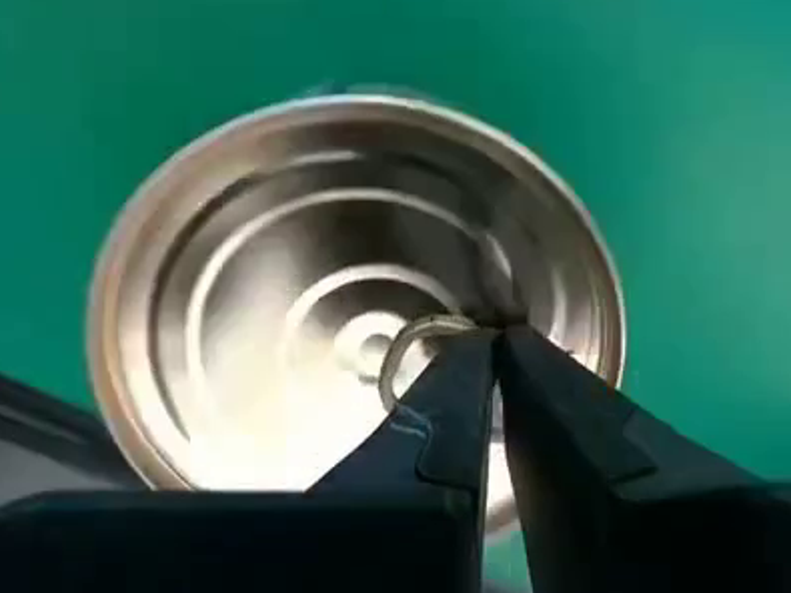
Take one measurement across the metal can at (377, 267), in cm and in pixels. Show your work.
Actual span ≈ 9.2 cm
Edges: (89, 362), (578, 202)
Span in the image = √((578 − 89)² + (362 − 202)²) = 515 px
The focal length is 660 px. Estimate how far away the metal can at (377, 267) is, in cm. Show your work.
Distance from the camera = focal length × actual span / span in the image = 660 × 9.2 / 515 = 11.8 cm
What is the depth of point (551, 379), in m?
0.083
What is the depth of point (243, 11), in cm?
12.8
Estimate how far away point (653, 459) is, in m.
0.063
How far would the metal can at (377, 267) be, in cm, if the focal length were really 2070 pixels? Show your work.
Distance from the camera = focal length × actual span / span in the image = 2070 × 9.2 / 515 = 37.0 cm
